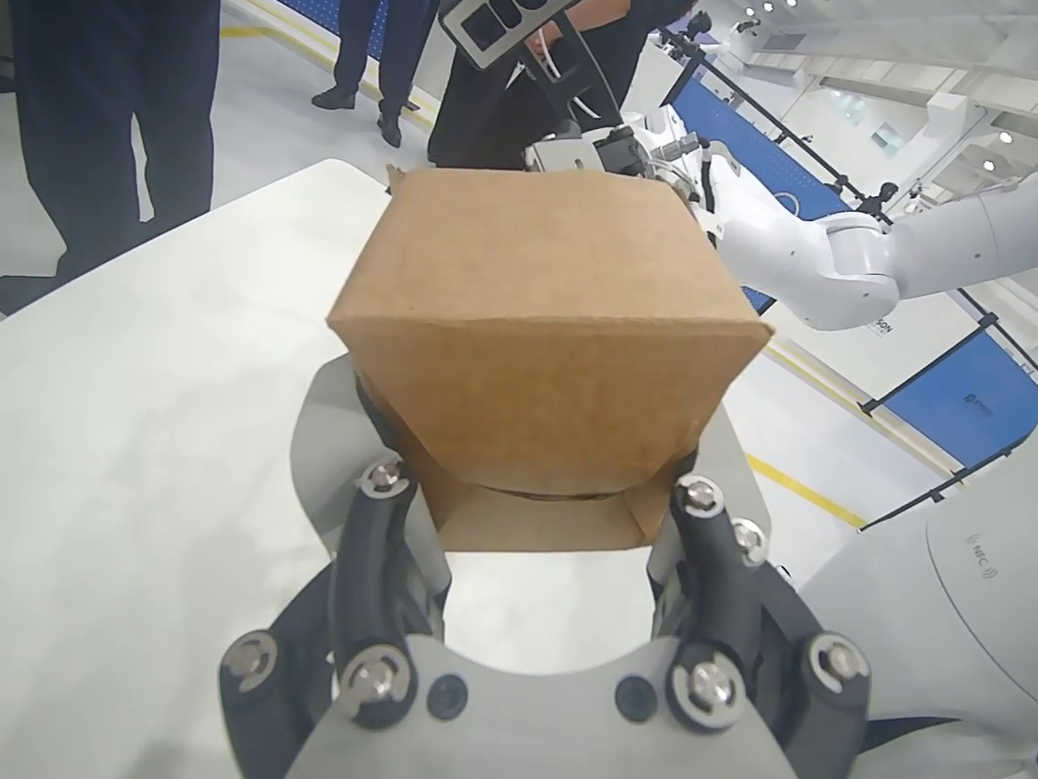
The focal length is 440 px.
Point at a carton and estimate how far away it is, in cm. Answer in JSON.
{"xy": [546, 326], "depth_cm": 6.9}
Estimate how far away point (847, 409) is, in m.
3.294
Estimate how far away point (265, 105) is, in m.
1.871
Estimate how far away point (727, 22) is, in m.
5.067
